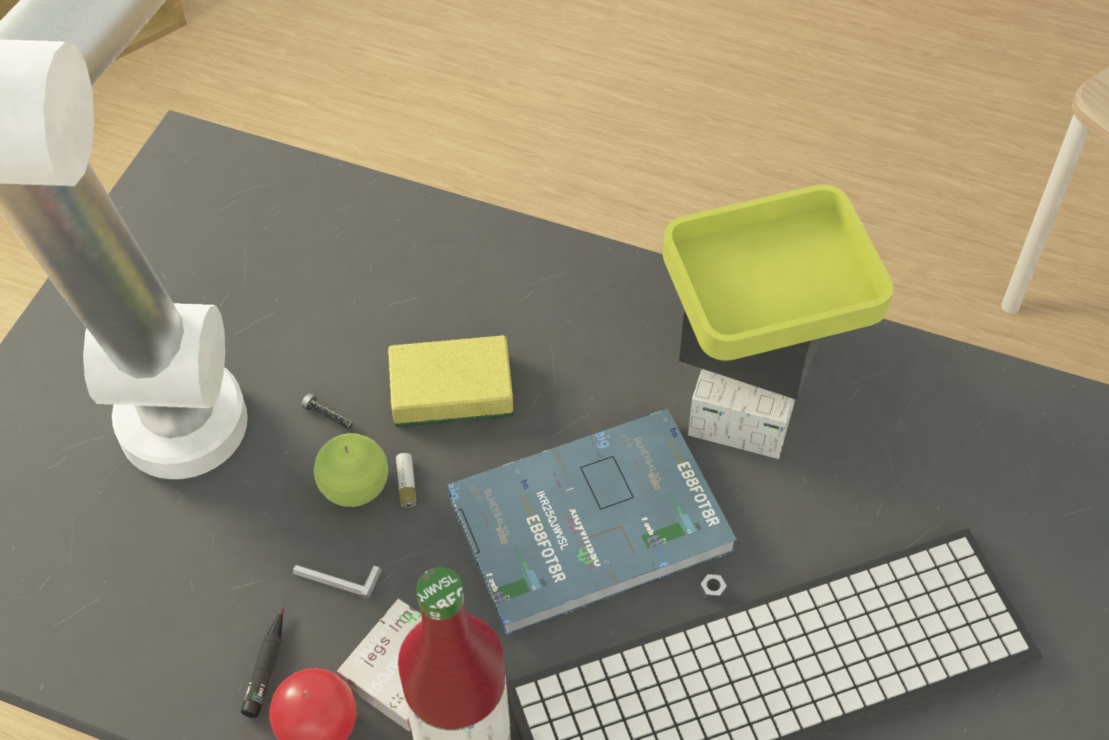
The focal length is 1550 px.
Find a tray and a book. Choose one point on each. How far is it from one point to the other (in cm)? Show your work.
Tray: pixel (775, 271), depth: about 136.2 cm
Book: pixel (589, 520), depth: about 135.8 cm
Offset across the image: about 27.4 cm
Depth offset = 136.2 - 135.8 = 0.4 cm
Total distance = sqrt(offset across the image^2 + depth offset^2) = sqrt(27.4^2 + 0.4^2) = 27.4 cm
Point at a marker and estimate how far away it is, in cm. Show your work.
Pixel: (263, 669)
Edge pixels: (248, 717), (282, 607)
Size in pixels = sqrt((282 - 248)^2 + (717 - 607)^2) = 115 px
Real size: about 10.0 cm
Distance = focal length * real size / size in pixels = 1550 * 10.0 / 115 = 134.8 cm
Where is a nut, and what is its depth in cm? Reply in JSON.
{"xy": [713, 580], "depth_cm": 134.2}
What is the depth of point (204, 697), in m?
1.29
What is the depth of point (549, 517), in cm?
136.0
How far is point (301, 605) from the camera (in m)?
1.34
